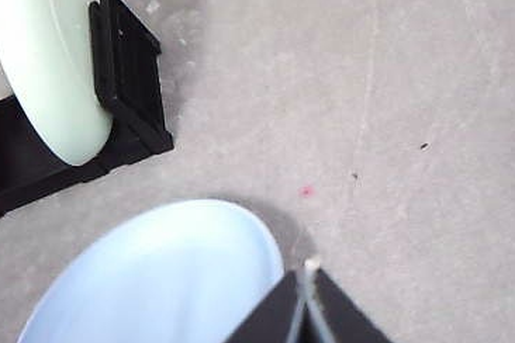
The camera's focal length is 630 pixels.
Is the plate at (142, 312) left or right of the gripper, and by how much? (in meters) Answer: Roughly 0.12 m left for the plate at (142, 312).
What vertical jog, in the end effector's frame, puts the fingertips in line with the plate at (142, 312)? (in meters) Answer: Shift 0.19 m down.
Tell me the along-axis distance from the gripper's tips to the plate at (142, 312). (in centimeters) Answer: That'd be 27 cm.
